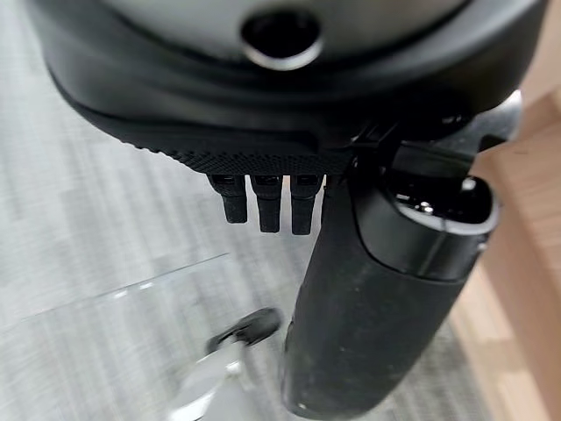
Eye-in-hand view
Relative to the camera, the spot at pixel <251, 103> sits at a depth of 0.05 metres.
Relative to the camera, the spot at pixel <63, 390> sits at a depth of 0.53 metres.
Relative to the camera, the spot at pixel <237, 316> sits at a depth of 0.63 metres.
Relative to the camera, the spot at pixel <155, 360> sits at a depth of 0.58 metres.
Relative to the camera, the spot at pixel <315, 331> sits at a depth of 0.07 metres.
